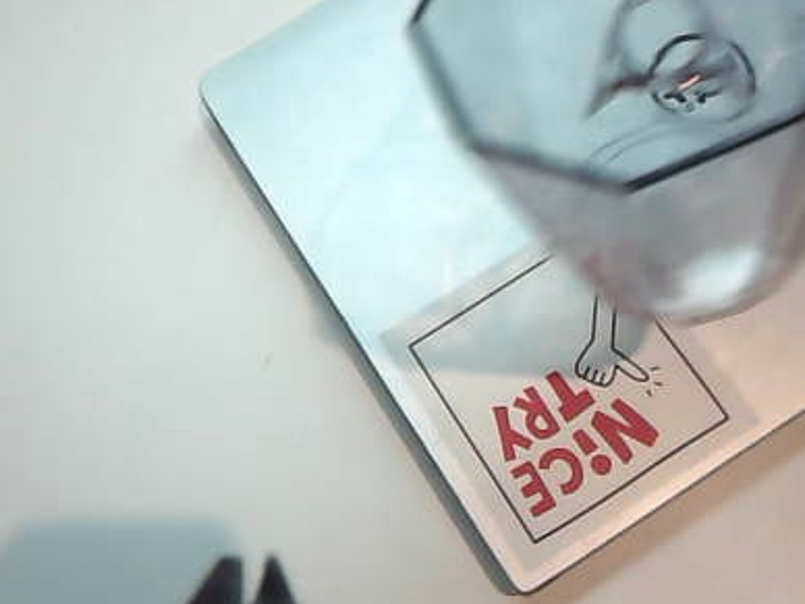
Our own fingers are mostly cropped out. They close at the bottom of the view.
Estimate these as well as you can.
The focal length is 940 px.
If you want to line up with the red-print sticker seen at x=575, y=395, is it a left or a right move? right
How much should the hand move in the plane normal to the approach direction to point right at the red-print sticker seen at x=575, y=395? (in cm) right 8.7, then down 12.9
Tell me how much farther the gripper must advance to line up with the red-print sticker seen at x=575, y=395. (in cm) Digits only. 18.6
